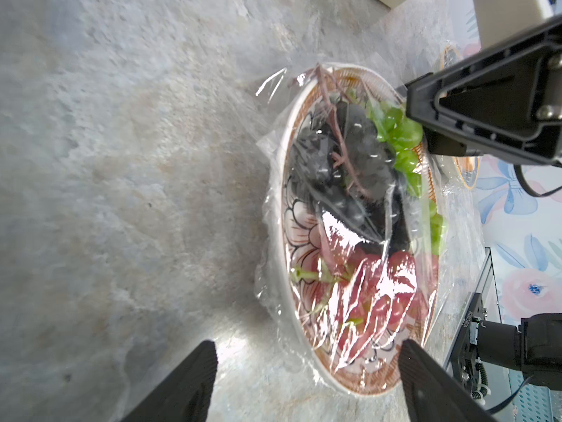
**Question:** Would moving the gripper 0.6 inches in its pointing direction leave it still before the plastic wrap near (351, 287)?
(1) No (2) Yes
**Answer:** 2

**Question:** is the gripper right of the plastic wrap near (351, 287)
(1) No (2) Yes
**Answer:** 1

